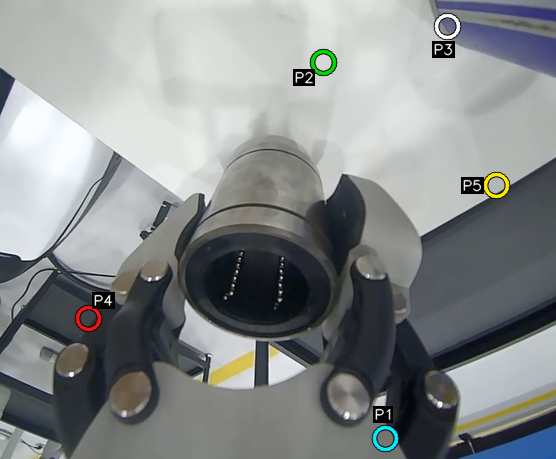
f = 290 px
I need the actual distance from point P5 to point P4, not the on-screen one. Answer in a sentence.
The 3D distance between point P5 and point P4 comes to 53.2 in.
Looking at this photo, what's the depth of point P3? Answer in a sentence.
The camera sees point P3 at a depth of 4.4 in.
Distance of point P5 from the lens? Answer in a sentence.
In this image, the depth of point P5 is roughly 6.9 in.
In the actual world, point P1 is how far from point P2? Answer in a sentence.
The real-world distance between point P1 and point P2 is approximately 5.3 in.
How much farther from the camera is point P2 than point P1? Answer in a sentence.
Relative to point P1, point P2 is further back by 2.6 in.
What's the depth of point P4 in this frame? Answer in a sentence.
Measured from the camera, point P4 is 43.6 in away.
